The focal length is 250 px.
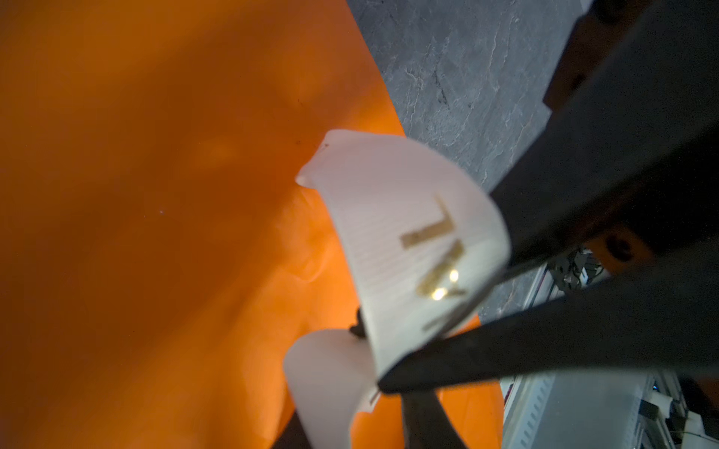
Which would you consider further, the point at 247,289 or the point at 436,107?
the point at 436,107

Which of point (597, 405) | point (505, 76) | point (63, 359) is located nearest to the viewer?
point (63, 359)

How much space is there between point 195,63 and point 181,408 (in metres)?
0.141

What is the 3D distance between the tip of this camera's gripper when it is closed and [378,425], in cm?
9.8

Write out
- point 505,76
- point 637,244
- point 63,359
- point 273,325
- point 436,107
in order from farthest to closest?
point 505,76, point 436,107, point 273,325, point 63,359, point 637,244

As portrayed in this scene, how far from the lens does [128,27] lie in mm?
92

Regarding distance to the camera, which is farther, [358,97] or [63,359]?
[358,97]

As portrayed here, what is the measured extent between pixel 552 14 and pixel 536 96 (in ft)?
0.389

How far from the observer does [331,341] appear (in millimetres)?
86

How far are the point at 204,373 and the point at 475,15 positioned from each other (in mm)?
354

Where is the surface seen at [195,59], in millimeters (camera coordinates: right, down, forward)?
(-71, -64, 106)

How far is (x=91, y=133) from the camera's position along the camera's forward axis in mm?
90

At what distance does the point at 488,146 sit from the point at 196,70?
26.4 centimetres

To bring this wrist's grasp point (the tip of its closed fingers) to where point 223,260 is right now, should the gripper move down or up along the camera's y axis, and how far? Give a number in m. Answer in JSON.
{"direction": "up", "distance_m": 0.033}

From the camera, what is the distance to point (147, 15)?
3.72 inches

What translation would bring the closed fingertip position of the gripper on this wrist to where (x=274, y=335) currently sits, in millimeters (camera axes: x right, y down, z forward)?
(-47, 7, 41)

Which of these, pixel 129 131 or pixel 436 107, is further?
pixel 436 107

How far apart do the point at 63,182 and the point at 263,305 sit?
0.087 meters

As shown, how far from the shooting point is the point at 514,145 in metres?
0.296

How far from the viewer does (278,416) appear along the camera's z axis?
0.134 meters

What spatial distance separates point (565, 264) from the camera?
347 millimetres

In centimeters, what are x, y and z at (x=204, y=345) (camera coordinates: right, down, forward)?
(-7.4, 5.4, 11.7)

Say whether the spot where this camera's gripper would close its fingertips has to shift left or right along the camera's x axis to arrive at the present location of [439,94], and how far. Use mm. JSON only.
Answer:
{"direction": "right", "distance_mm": 72}

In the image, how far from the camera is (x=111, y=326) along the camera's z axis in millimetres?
99

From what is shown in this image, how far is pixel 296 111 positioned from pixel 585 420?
0.587 metres

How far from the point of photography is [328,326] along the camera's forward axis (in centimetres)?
15.4

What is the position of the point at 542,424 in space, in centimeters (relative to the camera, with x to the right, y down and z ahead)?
(23.9, 25.4, 33.6)
